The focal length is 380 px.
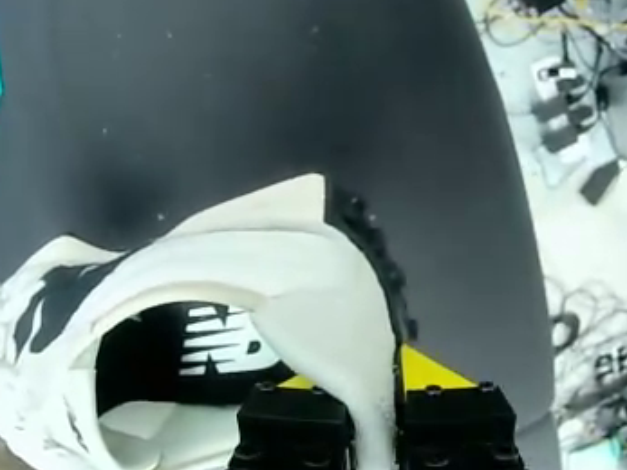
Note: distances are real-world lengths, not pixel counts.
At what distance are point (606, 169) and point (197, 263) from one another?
1231mm

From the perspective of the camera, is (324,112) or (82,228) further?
(82,228)

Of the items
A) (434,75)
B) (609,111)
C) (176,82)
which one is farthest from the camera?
(609,111)

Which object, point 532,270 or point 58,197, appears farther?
point 58,197

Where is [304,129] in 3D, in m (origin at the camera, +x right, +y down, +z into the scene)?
(-0.007, -0.072, 0.254)

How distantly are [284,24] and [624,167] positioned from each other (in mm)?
1199

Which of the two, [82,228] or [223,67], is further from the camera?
[82,228]

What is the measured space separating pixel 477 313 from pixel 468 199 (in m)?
0.102

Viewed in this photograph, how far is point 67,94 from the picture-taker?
264 millimetres

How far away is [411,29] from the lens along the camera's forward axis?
0.723 ft

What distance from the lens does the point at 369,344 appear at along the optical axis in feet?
0.316

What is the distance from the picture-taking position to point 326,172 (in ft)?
0.870

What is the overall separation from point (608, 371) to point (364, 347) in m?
1.708

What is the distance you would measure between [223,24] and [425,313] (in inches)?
10.67

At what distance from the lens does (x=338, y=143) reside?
0.838 feet

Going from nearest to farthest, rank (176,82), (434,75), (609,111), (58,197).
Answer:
(434,75), (176,82), (58,197), (609,111)

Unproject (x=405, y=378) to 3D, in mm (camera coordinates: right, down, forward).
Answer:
(23, 39, 95)

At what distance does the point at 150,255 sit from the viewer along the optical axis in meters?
0.111

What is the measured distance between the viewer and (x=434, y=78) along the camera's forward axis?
23.1cm

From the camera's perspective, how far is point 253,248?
0.355 feet

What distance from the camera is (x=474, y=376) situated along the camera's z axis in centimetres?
32.2

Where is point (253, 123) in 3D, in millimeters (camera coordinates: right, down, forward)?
(-43, -76, 257)

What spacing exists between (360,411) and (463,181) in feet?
0.691
